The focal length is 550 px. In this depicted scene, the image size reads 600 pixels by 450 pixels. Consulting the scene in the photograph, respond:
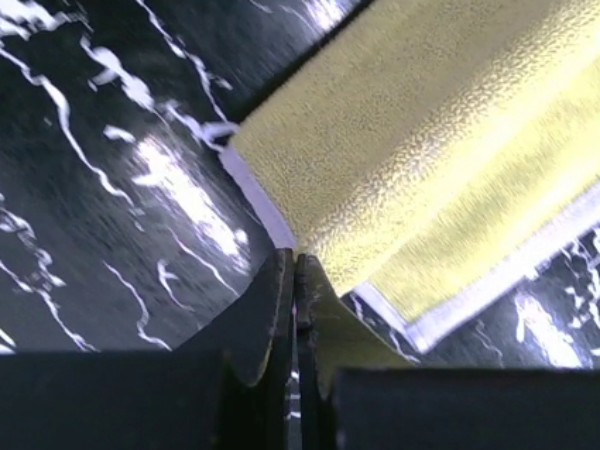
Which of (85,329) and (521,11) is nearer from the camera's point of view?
(521,11)

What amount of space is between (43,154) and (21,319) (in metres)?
0.08

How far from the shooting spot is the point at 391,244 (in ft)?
0.52

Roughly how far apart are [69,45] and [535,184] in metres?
0.21

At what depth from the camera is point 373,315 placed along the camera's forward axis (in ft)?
0.89

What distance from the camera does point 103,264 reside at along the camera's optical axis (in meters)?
0.25

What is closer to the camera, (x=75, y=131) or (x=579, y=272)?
(x=75, y=131)

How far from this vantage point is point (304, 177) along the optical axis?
7.48 inches

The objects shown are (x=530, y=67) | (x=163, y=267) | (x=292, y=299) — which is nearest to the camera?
(x=292, y=299)

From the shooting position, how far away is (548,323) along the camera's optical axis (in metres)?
0.29

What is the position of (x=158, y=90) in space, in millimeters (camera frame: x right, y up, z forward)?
(-57, 55, 221)

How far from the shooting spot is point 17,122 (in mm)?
219

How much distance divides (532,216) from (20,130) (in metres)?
0.23

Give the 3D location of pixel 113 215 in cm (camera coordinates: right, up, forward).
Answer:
(-8.0, 0.4, 23.8)

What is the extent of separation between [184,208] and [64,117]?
6.1 cm

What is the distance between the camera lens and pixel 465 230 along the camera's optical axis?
0.831ft

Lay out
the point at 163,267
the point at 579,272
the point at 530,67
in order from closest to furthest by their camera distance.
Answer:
the point at 530,67 → the point at 163,267 → the point at 579,272

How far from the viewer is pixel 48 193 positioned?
0.758 ft

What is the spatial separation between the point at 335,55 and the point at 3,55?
129mm

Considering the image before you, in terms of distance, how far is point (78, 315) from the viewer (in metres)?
0.25

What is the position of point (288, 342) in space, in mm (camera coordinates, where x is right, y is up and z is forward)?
(-2, -19, 89)

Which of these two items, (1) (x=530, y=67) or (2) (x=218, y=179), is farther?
(2) (x=218, y=179)

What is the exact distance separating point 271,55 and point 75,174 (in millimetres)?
95
